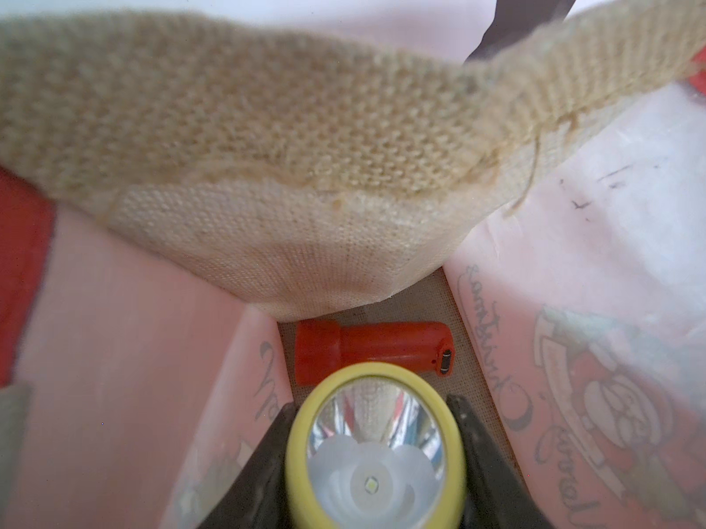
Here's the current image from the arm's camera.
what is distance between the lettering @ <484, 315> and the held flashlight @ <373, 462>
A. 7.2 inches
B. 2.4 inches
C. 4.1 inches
A

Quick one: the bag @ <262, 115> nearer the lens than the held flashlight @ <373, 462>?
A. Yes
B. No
A

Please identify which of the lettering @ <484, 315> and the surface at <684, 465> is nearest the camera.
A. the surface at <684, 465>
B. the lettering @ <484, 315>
A

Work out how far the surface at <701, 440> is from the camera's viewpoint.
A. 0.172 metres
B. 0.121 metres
B

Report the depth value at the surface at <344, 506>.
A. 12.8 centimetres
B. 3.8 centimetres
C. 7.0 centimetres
C

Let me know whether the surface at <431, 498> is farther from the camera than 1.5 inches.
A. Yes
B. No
A

